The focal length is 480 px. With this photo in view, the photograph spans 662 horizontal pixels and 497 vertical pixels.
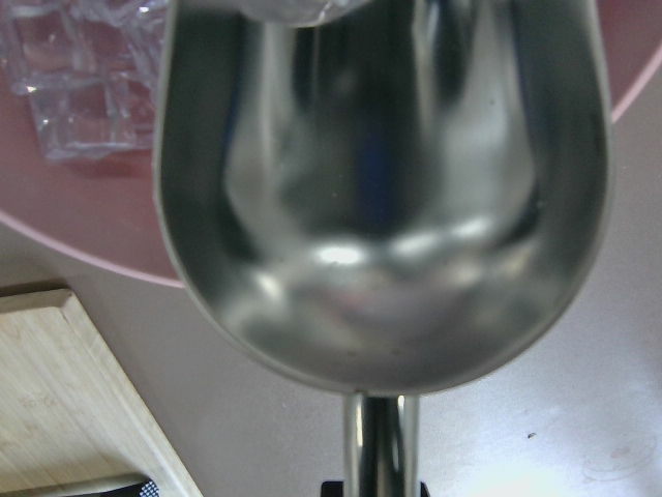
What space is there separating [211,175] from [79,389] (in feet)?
0.792

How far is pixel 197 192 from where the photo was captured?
0.115 m

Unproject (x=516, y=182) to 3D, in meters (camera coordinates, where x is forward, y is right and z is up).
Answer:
(0.118, 0.046, 0.016)

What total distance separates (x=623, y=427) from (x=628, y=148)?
24.7 centimetres

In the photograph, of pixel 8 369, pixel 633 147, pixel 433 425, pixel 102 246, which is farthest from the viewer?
pixel 433 425

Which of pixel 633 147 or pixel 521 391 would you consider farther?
pixel 521 391

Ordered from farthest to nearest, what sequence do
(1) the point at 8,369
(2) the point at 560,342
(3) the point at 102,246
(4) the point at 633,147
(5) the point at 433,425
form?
(5) the point at 433,425 → (2) the point at 560,342 → (1) the point at 8,369 → (4) the point at 633,147 → (3) the point at 102,246

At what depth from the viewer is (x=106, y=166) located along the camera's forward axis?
0.159 metres

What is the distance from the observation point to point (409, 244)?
4.89 inches

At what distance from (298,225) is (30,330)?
21.6 centimetres

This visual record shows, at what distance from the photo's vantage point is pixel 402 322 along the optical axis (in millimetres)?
115

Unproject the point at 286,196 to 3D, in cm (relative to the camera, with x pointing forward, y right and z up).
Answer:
(12.9, -1.2, 1.4)

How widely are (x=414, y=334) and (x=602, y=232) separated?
0.047m

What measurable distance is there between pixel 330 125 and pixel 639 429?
384 millimetres

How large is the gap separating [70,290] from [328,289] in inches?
8.16

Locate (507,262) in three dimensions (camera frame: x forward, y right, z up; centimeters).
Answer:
(11.4, 4.2, -0.4)

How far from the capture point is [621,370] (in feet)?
1.087

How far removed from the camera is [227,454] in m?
0.369

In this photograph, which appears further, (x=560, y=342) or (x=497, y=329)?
(x=560, y=342)

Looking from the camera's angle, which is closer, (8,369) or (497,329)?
(497,329)

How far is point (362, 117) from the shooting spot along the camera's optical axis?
5.26 inches

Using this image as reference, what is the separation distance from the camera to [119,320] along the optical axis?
28.5 cm

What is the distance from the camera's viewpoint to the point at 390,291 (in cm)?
12.0
